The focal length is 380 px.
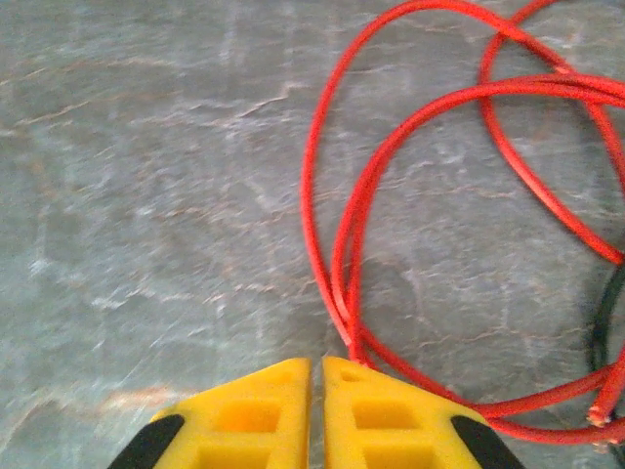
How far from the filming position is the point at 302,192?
115 millimetres

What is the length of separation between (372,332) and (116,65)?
0.403 feet

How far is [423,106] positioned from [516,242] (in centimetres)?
4.8

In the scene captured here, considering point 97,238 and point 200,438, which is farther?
point 97,238

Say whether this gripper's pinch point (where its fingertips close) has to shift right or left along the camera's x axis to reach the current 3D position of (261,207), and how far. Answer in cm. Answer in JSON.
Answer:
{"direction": "left", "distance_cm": 1.7}

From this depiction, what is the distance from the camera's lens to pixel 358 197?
11.2cm

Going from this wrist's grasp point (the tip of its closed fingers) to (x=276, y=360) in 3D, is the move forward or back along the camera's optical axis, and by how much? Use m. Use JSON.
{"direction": "forward", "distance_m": 0.018}

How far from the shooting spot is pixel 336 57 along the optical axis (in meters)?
0.12

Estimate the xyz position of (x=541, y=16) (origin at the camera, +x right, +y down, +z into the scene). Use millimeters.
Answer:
(70, -67, 117)

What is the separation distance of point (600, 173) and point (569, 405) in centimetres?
6.5

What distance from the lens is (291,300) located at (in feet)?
0.37

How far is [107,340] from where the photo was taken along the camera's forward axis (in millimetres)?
117

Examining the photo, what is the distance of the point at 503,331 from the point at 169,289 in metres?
0.10

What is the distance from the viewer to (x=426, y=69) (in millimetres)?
119

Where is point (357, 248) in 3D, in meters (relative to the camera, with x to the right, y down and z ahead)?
(0.012, 0.005, 0.111)

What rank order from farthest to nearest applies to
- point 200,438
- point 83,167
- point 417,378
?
point 83,167 → point 417,378 → point 200,438

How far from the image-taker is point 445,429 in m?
0.06

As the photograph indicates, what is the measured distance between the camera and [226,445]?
58 millimetres

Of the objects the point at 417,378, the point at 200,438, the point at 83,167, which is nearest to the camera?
the point at 200,438

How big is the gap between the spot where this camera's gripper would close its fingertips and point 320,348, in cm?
1.7

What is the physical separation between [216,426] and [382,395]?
30mm

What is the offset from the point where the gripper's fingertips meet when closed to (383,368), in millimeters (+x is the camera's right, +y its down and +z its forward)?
(19, 4, 14)

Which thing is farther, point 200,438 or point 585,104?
point 585,104

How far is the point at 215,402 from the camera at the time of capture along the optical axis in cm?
6.9

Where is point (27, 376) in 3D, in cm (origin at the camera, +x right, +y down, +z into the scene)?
(-9.0, 4.5, 11.8)

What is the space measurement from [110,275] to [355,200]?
0.08m
